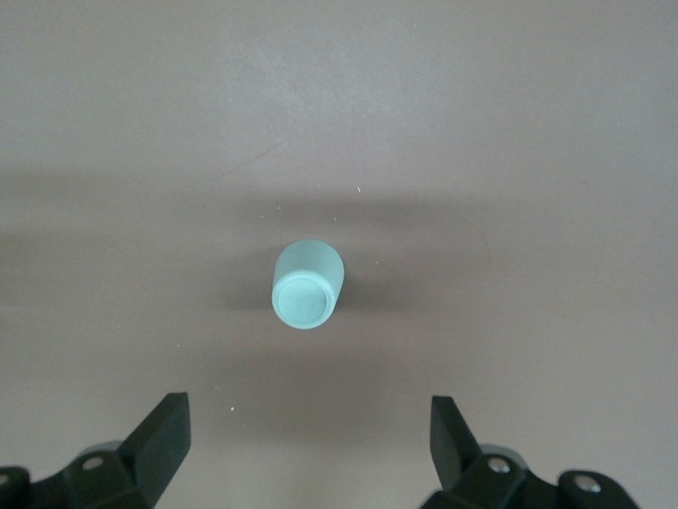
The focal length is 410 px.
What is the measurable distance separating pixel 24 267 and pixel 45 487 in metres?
0.434

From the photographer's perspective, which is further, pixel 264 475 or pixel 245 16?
pixel 264 475

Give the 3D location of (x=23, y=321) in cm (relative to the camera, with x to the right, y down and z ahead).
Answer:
(-35.8, 7.4, 45.7)

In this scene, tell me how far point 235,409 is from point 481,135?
16.29 inches

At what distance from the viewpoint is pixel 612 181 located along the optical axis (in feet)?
1.380

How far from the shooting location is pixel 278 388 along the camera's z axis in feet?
1.585

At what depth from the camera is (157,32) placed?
14.92 inches

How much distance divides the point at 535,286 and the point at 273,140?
1.055ft

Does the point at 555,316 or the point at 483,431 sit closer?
the point at 555,316

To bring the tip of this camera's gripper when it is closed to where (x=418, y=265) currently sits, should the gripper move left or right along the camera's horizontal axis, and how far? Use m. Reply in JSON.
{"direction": "right", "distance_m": 0.094}

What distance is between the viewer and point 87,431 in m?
0.498

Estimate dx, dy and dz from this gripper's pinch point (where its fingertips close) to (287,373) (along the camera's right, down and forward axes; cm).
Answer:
(-5.2, 7.7, 31.4)

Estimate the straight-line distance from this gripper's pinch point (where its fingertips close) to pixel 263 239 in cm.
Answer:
29.0

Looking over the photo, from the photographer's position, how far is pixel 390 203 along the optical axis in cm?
42.4

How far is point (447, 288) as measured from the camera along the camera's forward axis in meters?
0.451

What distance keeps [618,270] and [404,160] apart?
0.881 feet

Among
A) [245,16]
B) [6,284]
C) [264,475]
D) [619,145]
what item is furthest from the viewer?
[264,475]

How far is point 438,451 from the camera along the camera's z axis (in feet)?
0.447

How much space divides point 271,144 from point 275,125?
19 millimetres

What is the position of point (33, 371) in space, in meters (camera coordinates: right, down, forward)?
(-0.360, 0.135, 0.474)

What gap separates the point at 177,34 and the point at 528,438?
595mm

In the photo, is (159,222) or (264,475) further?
(264,475)

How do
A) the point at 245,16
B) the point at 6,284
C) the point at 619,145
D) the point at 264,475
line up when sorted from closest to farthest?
1. the point at 245,16
2. the point at 619,145
3. the point at 6,284
4. the point at 264,475

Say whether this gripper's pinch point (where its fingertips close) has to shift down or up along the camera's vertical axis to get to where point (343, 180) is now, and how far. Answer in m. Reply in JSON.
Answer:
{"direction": "up", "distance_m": 0.136}

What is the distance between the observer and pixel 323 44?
0.383m

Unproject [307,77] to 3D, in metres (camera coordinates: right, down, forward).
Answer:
(-0.032, -0.170, 0.391)

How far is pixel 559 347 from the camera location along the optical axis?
0.472 meters
